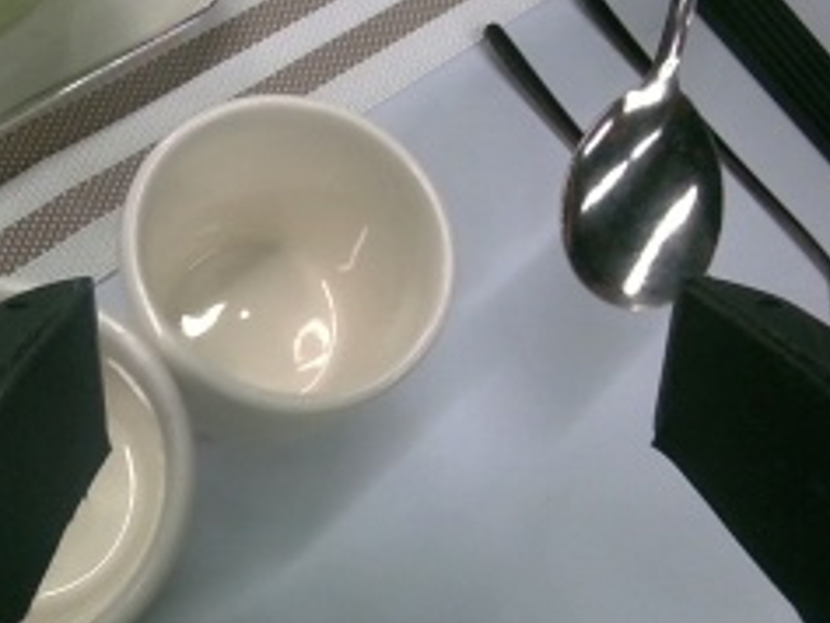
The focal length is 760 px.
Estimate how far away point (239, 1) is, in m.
0.237
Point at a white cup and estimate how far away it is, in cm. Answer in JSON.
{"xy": [288, 253], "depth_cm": 20.2}
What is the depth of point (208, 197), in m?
0.169
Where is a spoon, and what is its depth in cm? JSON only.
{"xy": [639, 197], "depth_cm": 16.4}
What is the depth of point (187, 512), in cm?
12.0
